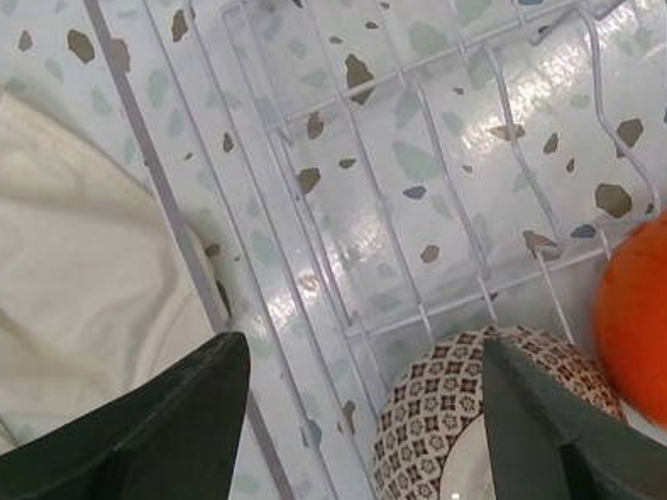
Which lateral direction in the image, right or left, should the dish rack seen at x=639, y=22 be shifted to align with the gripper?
Left.
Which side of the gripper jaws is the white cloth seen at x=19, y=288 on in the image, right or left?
Left.
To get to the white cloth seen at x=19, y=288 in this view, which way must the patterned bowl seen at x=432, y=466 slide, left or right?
Left.
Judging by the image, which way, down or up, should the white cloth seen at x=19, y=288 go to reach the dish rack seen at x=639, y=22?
Up.
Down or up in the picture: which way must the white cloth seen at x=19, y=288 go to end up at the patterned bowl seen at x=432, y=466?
Down.
